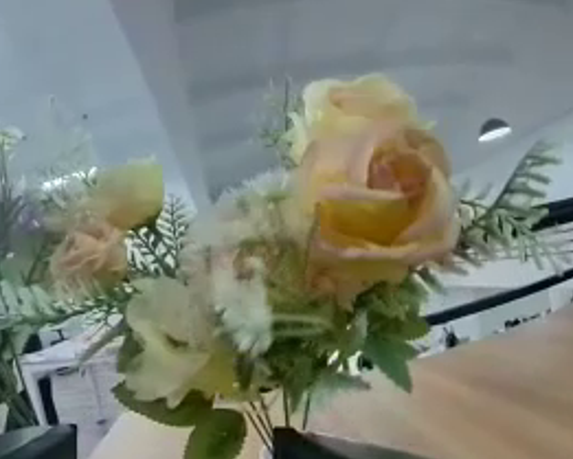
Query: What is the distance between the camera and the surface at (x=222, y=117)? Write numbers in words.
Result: Four hundred ninety-four centimetres
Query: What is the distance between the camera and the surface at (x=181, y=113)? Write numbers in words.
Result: Two hundred fourteen centimetres
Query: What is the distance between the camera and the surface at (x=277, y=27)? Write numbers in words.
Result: Three hundred sixty centimetres
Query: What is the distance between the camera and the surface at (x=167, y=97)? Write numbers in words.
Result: One hundred ninety centimetres
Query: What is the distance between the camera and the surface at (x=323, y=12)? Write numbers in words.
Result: Three hundred fifty-six centimetres
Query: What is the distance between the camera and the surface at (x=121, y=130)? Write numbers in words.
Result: Four hundred forty-eight centimetres
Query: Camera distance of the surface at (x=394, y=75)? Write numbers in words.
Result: Five hundred eleven centimetres
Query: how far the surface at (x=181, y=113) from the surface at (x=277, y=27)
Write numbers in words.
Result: Two hundred seventeen centimetres
